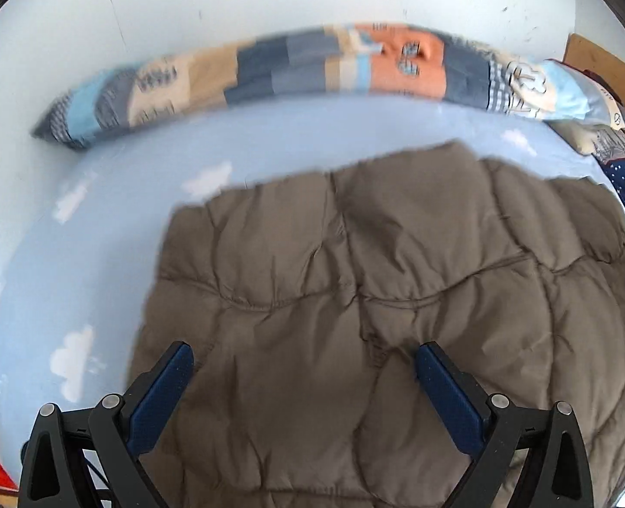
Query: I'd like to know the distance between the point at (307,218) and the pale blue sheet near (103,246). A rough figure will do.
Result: 326mm
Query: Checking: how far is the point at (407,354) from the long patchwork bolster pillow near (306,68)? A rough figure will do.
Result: Best guess: 546mm.
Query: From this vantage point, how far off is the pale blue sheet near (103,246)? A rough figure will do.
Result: Roughly 291mm from the viewpoint.
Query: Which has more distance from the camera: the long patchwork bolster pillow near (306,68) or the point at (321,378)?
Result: The farther one is the long patchwork bolster pillow near (306,68).
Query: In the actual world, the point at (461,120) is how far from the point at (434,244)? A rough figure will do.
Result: ~485mm
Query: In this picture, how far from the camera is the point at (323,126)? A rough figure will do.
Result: Around 409mm.
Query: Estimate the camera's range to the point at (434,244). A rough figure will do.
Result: About 111mm from the camera.
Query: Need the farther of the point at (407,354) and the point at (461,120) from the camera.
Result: The point at (461,120), I'd say.
